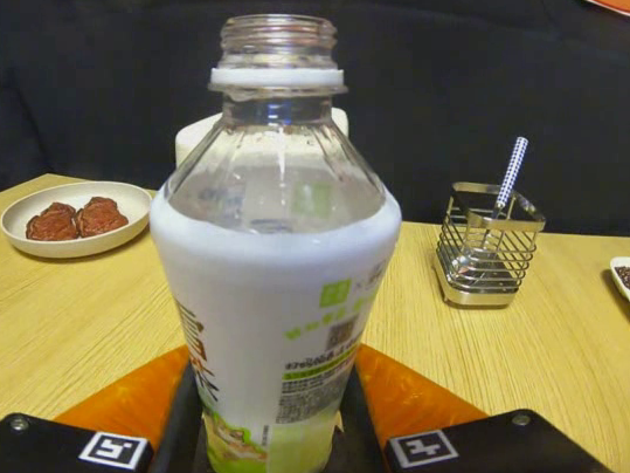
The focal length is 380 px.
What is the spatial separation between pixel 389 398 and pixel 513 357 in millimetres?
183

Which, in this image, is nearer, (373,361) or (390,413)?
(390,413)

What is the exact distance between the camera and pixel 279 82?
70mm

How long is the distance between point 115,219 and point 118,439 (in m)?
0.33

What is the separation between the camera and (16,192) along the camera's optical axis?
0.45 m

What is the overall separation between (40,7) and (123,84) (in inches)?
12.27

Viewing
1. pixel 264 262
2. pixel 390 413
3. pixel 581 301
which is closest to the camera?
pixel 264 262

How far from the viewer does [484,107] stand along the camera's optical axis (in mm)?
410

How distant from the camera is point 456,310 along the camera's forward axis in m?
0.29

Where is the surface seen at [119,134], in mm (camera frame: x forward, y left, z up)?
(551, 320, 187)

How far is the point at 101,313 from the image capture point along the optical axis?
0.763 feet

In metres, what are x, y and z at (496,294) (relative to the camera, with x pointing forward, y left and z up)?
(0.284, -0.147, -0.057)

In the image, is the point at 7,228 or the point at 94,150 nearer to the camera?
the point at 7,228

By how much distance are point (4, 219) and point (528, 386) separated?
50.2cm

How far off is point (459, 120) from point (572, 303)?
275 mm

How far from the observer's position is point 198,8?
412 mm

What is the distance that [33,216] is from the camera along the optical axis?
36.0cm

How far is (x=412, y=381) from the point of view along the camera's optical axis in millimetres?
117

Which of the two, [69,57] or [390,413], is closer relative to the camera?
[390,413]

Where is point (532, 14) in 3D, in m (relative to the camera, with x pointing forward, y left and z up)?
(0.336, -0.281, 0.292)

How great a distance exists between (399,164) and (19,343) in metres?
0.45

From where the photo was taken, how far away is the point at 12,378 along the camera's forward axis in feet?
0.52

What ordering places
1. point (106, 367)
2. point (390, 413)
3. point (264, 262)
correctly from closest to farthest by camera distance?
point (264, 262) → point (390, 413) → point (106, 367)
